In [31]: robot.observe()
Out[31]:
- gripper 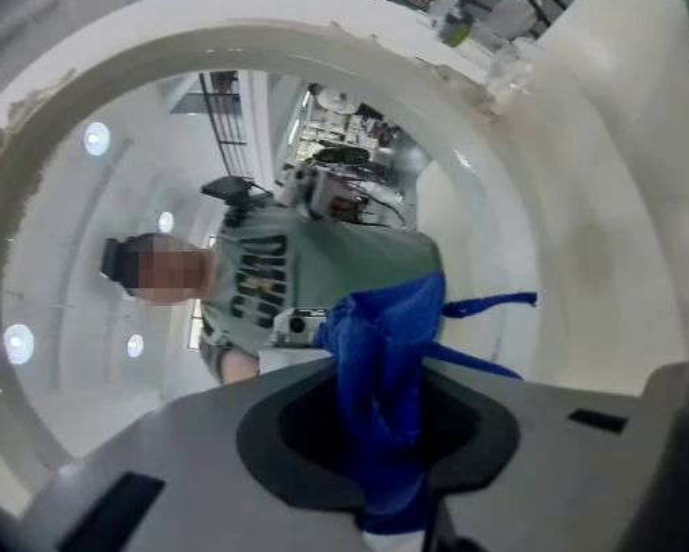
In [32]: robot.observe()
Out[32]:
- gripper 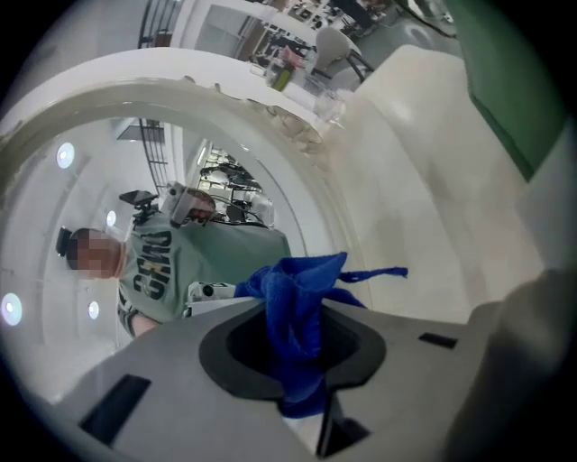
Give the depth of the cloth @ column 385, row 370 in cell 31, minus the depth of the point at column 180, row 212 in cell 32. -172 mm
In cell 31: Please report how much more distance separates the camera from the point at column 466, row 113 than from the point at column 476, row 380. 100 mm
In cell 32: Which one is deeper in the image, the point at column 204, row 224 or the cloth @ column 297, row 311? The point at column 204, row 224
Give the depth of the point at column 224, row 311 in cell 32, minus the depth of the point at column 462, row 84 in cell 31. -115 mm
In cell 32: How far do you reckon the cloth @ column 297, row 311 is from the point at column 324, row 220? 102 mm
